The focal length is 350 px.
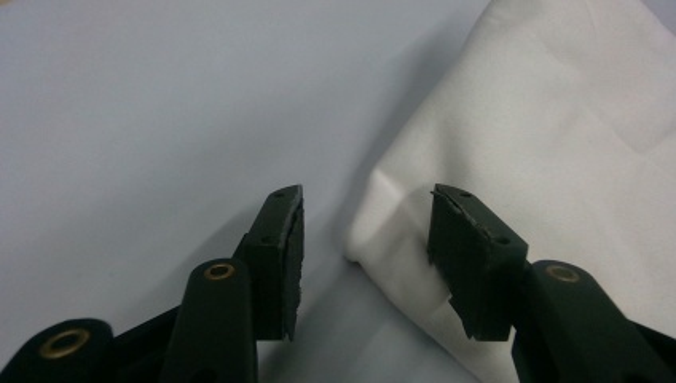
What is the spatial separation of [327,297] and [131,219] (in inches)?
2.73

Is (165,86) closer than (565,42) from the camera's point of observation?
No

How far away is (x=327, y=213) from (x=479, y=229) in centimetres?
6.4

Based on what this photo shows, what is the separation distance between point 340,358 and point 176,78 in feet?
0.405

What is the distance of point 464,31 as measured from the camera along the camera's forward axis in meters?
0.177

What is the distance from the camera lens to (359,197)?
126 millimetres

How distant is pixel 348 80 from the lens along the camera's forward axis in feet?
0.498

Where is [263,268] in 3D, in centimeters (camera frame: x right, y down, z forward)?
(-1.5, 1.6, 7.0)

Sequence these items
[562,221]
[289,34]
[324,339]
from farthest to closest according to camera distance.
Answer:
[289,34]
[324,339]
[562,221]

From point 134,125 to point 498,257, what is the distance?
0.428 ft

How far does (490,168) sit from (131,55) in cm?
14.7

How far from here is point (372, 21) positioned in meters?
0.172

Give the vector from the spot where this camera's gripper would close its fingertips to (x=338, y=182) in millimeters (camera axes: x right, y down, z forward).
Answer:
(-10, -10, 16)

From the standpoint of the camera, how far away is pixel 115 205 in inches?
4.52

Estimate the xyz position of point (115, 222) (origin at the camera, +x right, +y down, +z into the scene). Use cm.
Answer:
(-7.2, 1.0, 11.2)

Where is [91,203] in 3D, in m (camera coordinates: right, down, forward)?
(-0.081, 0.004, 0.114)

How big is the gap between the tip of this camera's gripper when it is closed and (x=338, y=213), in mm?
14

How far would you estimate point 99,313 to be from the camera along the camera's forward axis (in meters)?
0.100

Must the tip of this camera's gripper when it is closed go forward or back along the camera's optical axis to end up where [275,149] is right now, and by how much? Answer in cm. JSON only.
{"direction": "forward", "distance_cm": 1.9}

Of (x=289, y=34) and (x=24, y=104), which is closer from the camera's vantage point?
(x=24, y=104)

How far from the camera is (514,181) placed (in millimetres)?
83

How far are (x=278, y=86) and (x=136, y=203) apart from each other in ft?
0.233

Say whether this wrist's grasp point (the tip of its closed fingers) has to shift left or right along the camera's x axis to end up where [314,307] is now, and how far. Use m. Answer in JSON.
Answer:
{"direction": "left", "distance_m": 0.017}

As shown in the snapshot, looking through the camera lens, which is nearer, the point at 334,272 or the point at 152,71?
the point at 334,272

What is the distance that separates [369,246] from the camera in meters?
0.087

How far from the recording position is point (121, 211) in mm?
114

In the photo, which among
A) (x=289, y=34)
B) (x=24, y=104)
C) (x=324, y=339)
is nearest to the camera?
(x=324, y=339)
